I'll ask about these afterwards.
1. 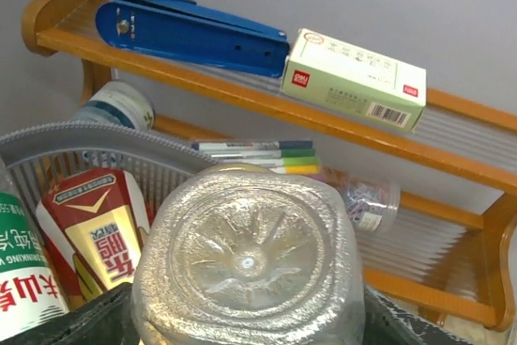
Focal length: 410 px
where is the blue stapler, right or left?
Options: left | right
left
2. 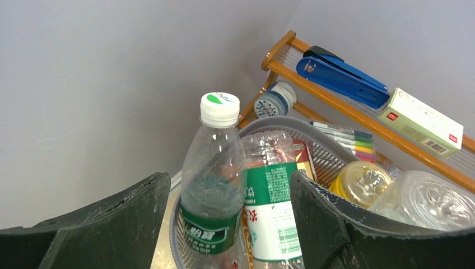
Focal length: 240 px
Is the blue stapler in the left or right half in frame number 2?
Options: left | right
right
